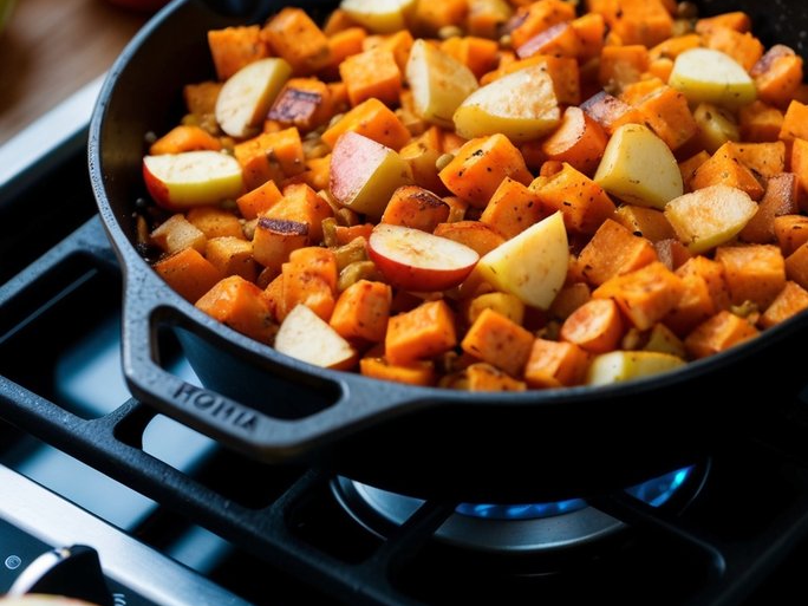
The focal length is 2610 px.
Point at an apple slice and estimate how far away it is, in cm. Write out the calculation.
Position in the image: (419, 258)
Edges: (367, 245), (471, 271)
Apparent size = sqrt((471 - 367)^2 + (271 - 245)^2) = 107 px
Physical size ≈ 3.4 cm
Depth = focal length * physical size / apparent size = 2610 * 3.4 / 107 = 82.9 cm
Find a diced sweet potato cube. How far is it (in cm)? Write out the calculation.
Position in the image: (484, 168)
Edges: (445, 186), (520, 152)
Apparent size = sqrt((520 - 445)^2 + (186 - 152)^2) = 82 px
Physical size ≈ 2.8 cm
Depth = focal length * physical size / apparent size = 2610 * 2.8 / 82 = 89.1 cm
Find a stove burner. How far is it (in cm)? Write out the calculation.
Position in the image: (506, 516)
Edges: (347, 510), (686, 481)
Apparent size = sqrt((686 - 347)^2 + (510 - 481)^2) = 340 px
Physical size ≈ 11.3 cm
Depth = focal length * physical size / apparent size = 2610 * 11.3 / 340 = 86.7 cm
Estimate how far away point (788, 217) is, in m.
0.881
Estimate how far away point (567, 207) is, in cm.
87.0
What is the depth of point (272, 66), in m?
0.954
